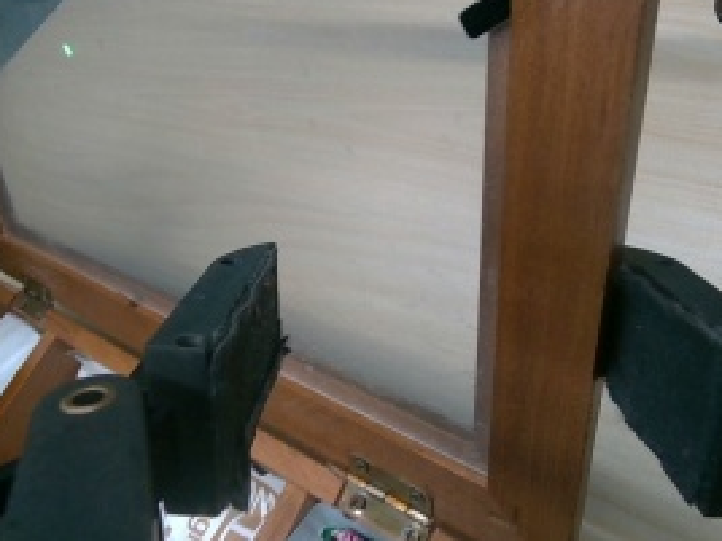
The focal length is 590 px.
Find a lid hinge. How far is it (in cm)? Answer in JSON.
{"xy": [381, 501], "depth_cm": 14.0}
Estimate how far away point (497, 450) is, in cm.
10.6
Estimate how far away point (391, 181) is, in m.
0.261
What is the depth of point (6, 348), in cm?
23.2
